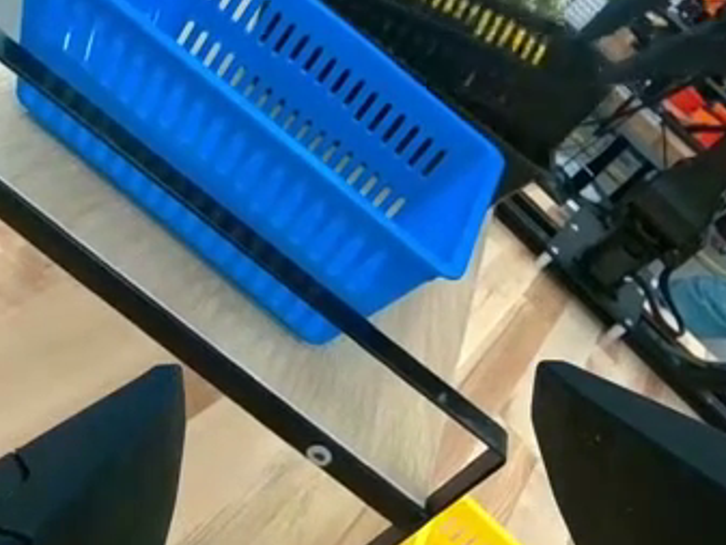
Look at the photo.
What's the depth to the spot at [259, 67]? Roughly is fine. Around 311 millimeters.
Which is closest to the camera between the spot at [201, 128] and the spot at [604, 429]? The spot at [604, 429].
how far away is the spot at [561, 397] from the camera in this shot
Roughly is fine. Around 100 millimeters.
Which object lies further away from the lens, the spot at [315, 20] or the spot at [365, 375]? The spot at [315, 20].
